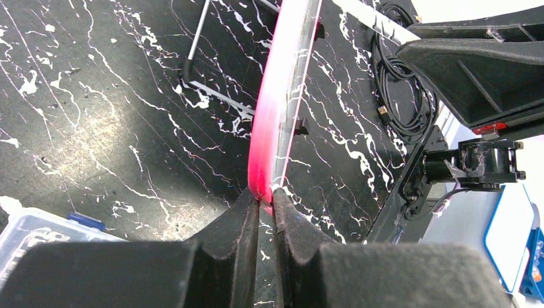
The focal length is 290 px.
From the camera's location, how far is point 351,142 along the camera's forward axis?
0.449 m

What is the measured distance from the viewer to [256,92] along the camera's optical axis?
0.355 m

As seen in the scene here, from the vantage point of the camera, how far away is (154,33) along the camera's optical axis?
29.0 centimetres

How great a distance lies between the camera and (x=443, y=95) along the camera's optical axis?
205mm

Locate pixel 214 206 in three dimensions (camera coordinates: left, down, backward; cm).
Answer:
(6.3, 5.7, -31.1)

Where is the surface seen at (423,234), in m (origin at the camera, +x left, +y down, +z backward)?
(-0.292, 0.155, -0.545)

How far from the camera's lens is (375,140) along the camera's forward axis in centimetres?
48.6

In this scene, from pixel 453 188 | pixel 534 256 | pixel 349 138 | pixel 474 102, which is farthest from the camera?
pixel 534 256

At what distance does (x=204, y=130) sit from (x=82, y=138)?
0.376 feet

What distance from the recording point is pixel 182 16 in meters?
0.309

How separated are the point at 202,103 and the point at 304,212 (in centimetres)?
19.3

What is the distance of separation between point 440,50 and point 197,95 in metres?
0.229

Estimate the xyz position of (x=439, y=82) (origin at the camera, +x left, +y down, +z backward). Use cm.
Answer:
(-12.0, -5.1, -20.4)

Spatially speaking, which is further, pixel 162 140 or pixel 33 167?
pixel 162 140

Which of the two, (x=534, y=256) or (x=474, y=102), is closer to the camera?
(x=474, y=102)

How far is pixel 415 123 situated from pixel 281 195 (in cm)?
51.7

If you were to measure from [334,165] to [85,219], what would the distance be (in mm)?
316

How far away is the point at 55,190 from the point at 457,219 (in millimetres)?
722

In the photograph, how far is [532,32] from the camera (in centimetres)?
17.4

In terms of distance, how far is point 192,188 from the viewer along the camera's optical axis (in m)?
0.299

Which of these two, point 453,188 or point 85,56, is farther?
point 453,188

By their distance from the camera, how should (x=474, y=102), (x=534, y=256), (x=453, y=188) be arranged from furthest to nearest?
(x=534, y=256), (x=453, y=188), (x=474, y=102)

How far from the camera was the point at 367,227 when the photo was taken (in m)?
0.454
